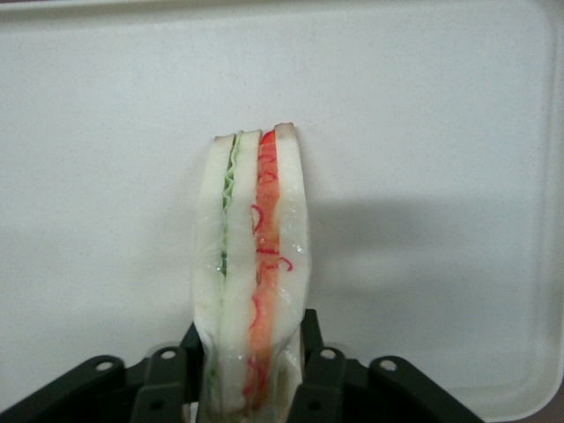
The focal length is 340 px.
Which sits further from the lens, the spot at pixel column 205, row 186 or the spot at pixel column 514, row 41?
the spot at pixel column 514, row 41
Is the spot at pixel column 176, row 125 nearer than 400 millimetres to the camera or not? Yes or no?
yes
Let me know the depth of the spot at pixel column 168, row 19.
around 185 millimetres
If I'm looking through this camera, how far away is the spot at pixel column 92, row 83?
around 190 millimetres
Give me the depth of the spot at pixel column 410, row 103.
around 195 millimetres
